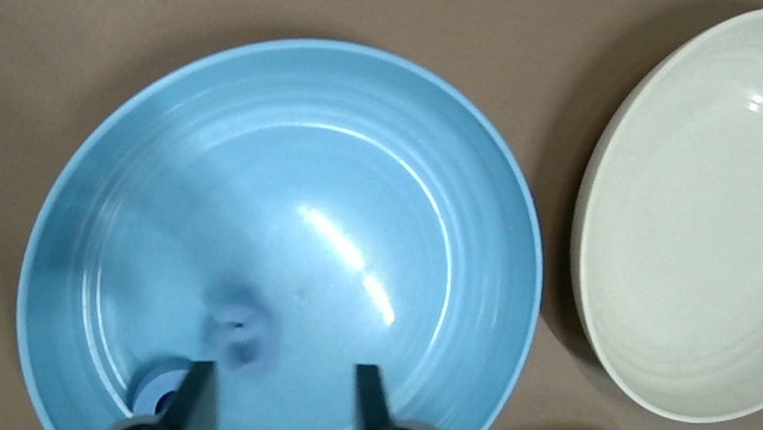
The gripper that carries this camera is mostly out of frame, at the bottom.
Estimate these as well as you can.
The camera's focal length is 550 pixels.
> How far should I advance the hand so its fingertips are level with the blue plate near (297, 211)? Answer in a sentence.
The gripper's remaining advance to be level with the blue plate near (297, 211) is 2.4 in.
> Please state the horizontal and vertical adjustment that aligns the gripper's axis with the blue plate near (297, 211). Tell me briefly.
Go 0.1 in right and 2.1 in up.
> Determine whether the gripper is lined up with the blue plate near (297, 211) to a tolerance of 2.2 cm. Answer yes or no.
No
